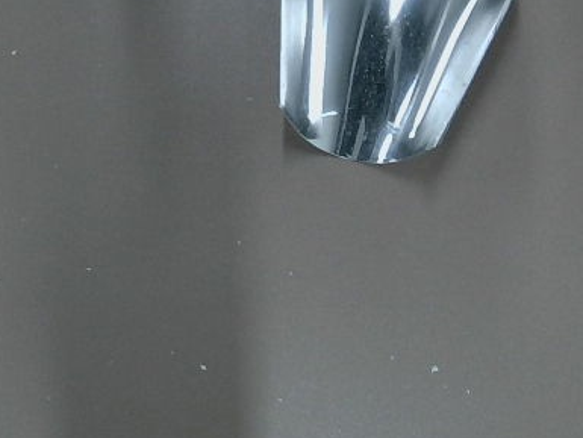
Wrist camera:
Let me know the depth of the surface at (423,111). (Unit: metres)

roughly 0.29 metres

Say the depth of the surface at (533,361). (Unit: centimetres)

roughly 31 centimetres

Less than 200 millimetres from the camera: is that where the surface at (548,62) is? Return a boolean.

false

